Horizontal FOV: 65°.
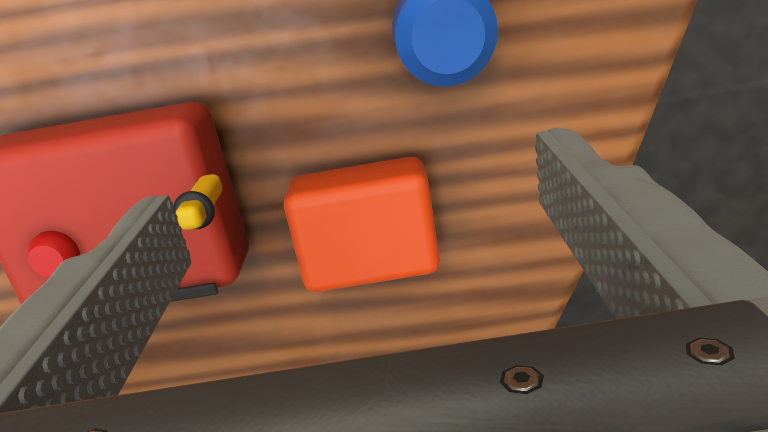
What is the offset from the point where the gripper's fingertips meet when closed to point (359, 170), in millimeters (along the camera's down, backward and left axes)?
(-24, -200, 7)

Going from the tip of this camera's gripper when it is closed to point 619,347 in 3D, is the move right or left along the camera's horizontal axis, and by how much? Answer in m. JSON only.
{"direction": "right", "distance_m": 0.035}

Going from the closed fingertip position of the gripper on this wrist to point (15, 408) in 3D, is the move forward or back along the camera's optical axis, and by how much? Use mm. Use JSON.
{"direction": "back", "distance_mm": 83}

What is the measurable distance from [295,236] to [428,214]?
0.083 meters

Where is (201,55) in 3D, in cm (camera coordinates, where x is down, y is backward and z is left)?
(-9.8, -36.9, 11.1)

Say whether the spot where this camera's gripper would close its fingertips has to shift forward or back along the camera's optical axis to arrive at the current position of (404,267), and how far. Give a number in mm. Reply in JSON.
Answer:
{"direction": "forward", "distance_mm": 198}

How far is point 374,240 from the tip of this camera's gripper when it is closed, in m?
0.191

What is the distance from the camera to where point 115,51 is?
1.203 feet

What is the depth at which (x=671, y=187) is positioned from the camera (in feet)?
4.128

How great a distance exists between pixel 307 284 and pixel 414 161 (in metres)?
0.104

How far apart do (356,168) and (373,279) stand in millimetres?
72

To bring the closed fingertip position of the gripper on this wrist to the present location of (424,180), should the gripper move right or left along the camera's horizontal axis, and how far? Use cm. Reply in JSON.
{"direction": "right", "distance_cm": 3.3}

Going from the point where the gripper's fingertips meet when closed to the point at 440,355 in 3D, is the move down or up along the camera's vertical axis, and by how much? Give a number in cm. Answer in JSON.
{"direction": "down", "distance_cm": 2.2}

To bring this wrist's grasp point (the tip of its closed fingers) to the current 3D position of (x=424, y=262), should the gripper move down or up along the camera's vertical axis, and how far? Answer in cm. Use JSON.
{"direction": "down", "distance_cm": 3.4}

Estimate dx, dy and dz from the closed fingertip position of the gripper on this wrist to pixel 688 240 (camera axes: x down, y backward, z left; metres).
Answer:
(0.009, 0.077, -0.063)

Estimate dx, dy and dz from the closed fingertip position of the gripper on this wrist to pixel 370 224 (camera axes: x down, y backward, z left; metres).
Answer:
(0.010, -0.185, 0.000)

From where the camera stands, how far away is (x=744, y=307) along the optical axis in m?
0.072

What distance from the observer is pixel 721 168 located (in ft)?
4.082

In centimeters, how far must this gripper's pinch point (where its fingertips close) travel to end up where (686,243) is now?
10.0

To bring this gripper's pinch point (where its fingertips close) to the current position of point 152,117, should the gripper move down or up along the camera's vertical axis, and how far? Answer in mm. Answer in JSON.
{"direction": "up", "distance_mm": 51}
